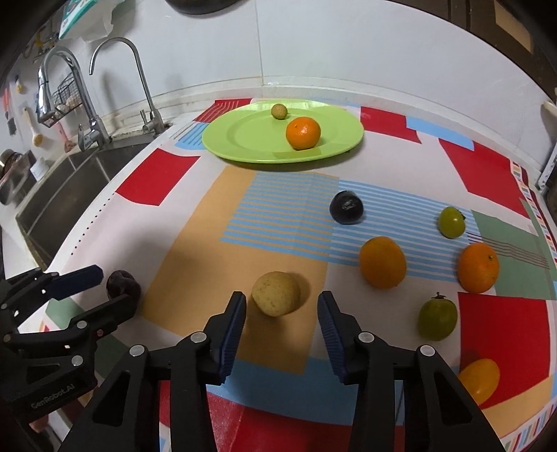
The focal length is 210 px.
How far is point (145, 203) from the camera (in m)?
0.202
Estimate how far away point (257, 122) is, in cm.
29.2
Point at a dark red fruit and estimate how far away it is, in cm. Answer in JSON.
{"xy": [122, 283], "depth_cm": 11.9}
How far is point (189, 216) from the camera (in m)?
0.185
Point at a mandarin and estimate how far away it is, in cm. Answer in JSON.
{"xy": [303, 133], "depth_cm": 20.9}
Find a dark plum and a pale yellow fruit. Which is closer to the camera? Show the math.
Dark plum: pixel (346, 207), depth ≈ 15.4 cm
Pale yellow fruit: pixel (276, 293), depth ≈ 11.5 cm
Comparison: 11.5 < 15.4
Closer: pale yellow fruit
